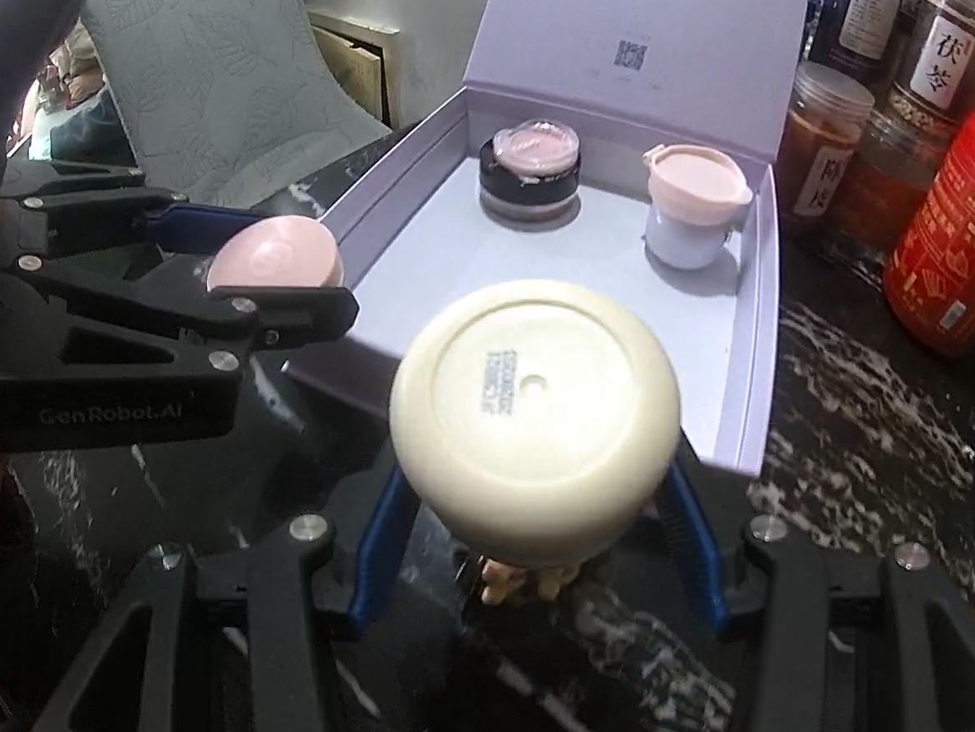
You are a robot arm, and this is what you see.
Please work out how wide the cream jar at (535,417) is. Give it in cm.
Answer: 5 cm
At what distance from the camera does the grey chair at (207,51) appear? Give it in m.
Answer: 0.64 m
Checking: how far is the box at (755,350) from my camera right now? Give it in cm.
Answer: 22 cm
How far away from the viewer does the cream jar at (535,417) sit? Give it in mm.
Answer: 81 mm
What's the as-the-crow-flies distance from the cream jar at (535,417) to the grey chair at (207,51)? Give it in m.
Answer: 0.89 m
